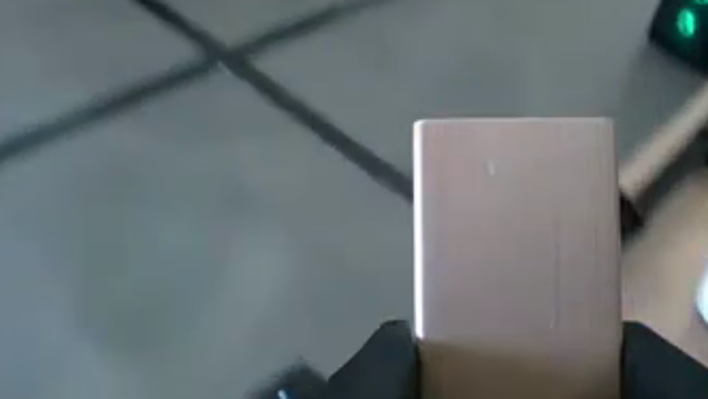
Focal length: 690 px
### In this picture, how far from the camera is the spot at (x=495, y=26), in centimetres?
248.4 cm.

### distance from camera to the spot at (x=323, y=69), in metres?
2.175 m.

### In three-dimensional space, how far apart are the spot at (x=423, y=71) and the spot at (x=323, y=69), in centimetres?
31.7 cm.

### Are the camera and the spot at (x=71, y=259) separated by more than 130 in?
Nope.

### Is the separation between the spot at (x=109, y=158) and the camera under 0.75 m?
Nope.

